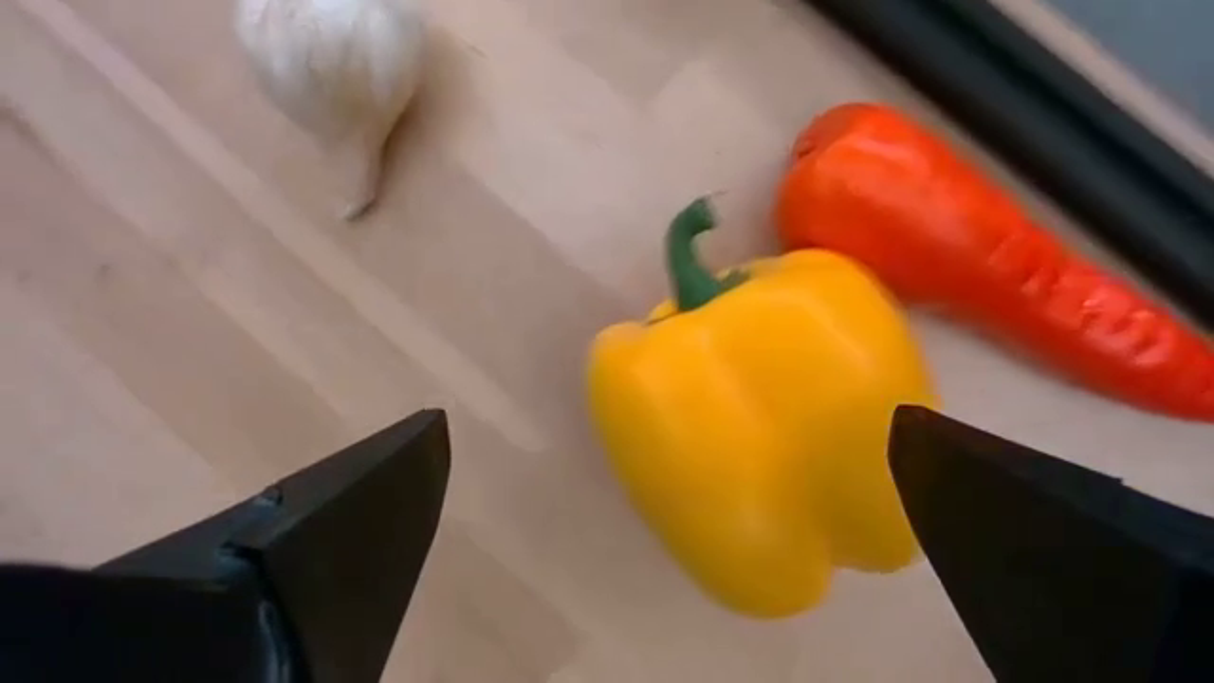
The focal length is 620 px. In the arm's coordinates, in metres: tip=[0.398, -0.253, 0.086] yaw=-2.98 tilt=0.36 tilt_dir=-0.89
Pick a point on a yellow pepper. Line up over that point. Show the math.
Yellow pepper: at (752, 386)
Going straight down, the gripper lands at: (671, 434)
Error right in the picture ≈ 0.016 m
Error up in the picture ≈ 0.011 m
Picture right, in the arm's axes = (cos(yaw), sin(yaw)) = (cos(-2.98), sin(-2.98)) = (-0.987, -0.161)
Picture up, in the arm's axes = (-sin(yaw), cos(yaw)) = (0.161, -0.987)
Move = error right · picture right + error up · picture up = 0.016 · (-0.987, -0.161) + 0.011 · (0.161, -0.987) = (-0.014, -0.013) m
Target = tip + move = (0.398, -0.253) + (-0.014, -0.013) = (0.384, -0.266) m
Length of the move = √((-0.014)² + (-0.013)²) = 0.019 m
Lined up before moving (within 0.02 m)? 0.019 < 0.02, so yes
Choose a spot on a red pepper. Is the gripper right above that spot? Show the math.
Red pepper: at (886, 200)
Going straight down, the gripper lands at: (671, 434)
Error right in the picture ≈ 0.047 m
Error up in the picture ≈ 0.051 m
Picture right, in the arm's axes = (cos(yaw), sin(yaw)) = (cos(-2.98), sin(-2.98)) = (-0.987, -0.161)
Picture up, in the arm's axes = (-sin(yaw), cos(yaw)) = (0.161, -0.987)
Move = error right · picture right + error up · picture up = 0.047 · (-0.987, -0.161) + 0.051 · (0.161, -0.987) = (-0.038, -0.058) m
Target = tip + move = (0.398, -0.253) + (-0.038, -0.058) = (0.360, -0.311) m
Length of the move = √((-0.038)² + (-0.058)²) = 0.069 m
Lined up (within 0.02 m)? 0.069 ≥ 0.02, so no
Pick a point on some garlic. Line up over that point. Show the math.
Garlic: at (334, 48)
Going straight down, the gripper lands at: (671, 434)
Error right in the picture ≈ -0.088 m
Error up in the picture ≈ 0.092 m
Picture right, in the arm's axes = (cos(yaw), sin(yaw)) = (cos(-2.98), sin(-2.98)) = (-0.987, -0.161)
Picture up, in the arm's axes = (-sin(yaw), cos(yaw)) = (0.161, -0.987)
Move = error right · picture right + error up · picture up = -0.088 · (-0.987, -0.161) + 0.092 · (0.161, -0.987) = (0.102, -0.077) m
Target = tip + move = (0.398, -0.253) + (0.102, -0.077) = (0.500, -0.330) m
Length of the move = √(0.102² + (-0.077)²) = 0.128 m
Lined up before moving (within 0.02 m)? 0.128 ≥ 0.02, so no
